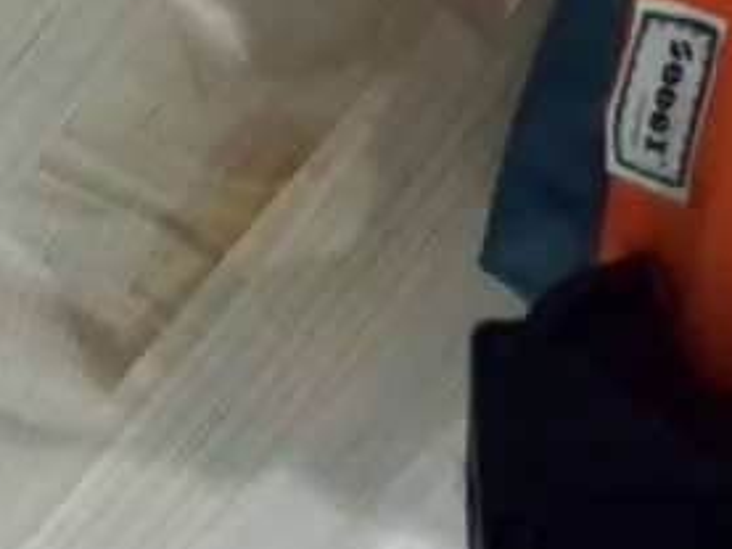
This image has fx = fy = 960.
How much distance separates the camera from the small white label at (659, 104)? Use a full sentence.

The z-distance from the camera to the small white label at (659, 104) is 17.8 centimetres.

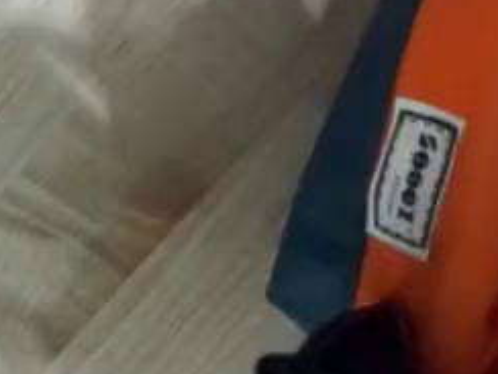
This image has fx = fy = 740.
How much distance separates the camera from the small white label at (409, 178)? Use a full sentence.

The z-distance from the camera to the small white label at (409, 178) is 17.8 centimetres.

